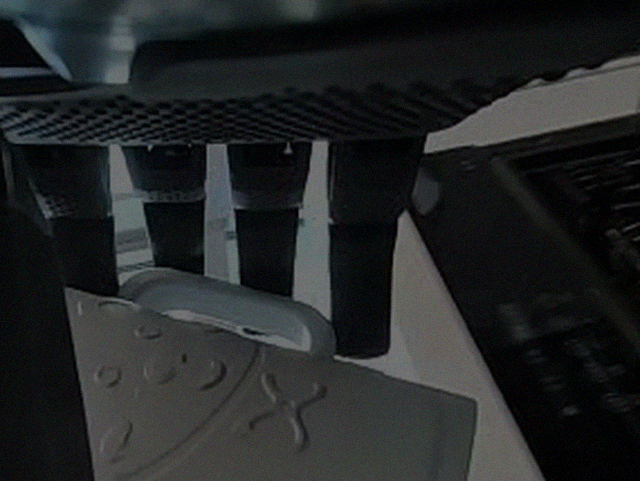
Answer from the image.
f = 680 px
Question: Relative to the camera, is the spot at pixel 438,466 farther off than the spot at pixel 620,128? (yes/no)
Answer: No

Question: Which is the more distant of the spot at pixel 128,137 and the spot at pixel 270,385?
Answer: spot at pixel 270,385

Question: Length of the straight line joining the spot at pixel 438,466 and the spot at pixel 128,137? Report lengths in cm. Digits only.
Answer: 6.3

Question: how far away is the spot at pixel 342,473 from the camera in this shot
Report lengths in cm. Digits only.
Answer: 9.7

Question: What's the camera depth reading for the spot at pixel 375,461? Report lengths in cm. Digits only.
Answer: 9.9

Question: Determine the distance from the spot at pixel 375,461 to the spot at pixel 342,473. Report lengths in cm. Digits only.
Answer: 0.5

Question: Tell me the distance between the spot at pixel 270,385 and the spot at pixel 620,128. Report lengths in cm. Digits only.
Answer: 67.1

